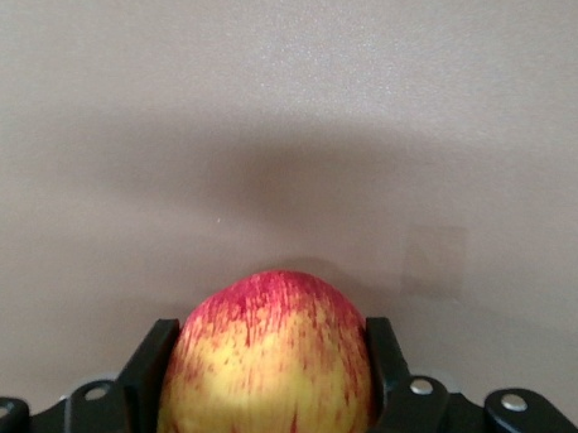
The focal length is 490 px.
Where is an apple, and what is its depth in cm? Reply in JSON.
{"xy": [268, 378], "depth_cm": 11.9}
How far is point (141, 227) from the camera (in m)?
0.19
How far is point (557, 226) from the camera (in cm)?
18.8
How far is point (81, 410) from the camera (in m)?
0.11
